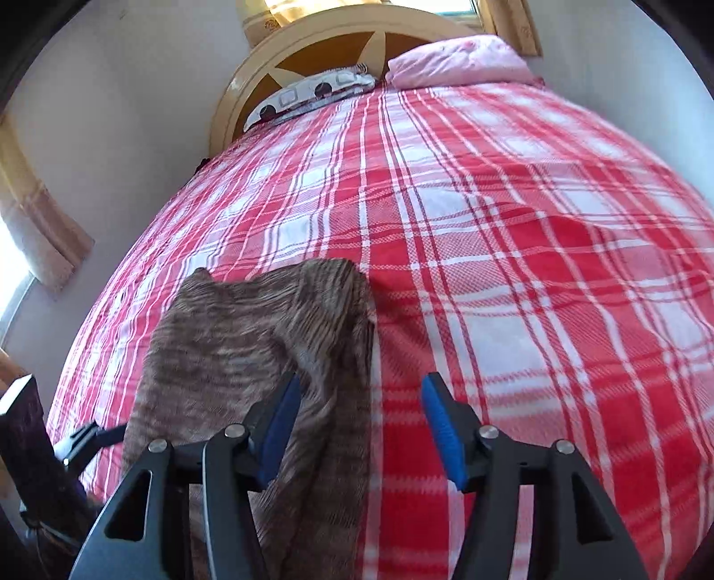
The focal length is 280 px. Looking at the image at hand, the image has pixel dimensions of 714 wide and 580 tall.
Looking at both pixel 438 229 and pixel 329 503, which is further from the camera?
pixel 438 229

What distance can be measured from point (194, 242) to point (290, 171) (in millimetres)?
221

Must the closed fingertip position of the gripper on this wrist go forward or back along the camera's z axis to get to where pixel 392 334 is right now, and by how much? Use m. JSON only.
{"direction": "forward", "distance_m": 0.044}

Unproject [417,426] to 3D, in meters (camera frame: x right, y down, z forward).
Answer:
(0.030, 0.061, 0.130)

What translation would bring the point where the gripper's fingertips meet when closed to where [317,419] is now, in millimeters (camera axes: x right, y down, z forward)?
(-23, 21, 2)

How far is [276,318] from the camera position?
17.8 cm

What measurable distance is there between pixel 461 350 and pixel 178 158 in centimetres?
223.0

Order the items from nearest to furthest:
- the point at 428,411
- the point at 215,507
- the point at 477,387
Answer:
the point at 215,507
the point at 428,411
the point at 477,387

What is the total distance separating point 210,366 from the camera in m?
0.170

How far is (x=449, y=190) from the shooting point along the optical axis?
0.256 meters

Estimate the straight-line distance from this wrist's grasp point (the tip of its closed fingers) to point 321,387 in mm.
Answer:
26

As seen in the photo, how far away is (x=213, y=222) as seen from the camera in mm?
430

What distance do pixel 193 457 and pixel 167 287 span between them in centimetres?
37.3

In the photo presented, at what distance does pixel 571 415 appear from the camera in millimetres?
102

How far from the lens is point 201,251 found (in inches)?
14.22

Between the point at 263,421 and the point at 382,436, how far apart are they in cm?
7.4

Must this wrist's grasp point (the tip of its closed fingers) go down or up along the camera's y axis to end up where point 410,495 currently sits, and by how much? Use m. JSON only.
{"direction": "down", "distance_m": 0.053}

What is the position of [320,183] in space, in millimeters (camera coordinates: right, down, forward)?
(-57, -181, 367)

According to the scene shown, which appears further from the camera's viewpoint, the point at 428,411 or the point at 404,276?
the point at 404,276

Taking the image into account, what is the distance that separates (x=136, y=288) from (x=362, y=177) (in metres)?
0.467

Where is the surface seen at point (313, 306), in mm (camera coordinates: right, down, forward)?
(-28, -1, 168)

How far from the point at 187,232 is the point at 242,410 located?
0.473 meters

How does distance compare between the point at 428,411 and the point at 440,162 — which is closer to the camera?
the point at 428,411

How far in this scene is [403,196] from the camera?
0.888 feet

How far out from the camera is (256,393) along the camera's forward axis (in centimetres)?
15.6

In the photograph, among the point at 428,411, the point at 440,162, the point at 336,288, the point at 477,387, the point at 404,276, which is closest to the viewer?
the point at 428,411

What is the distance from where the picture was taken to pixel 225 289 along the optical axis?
20.4 cm
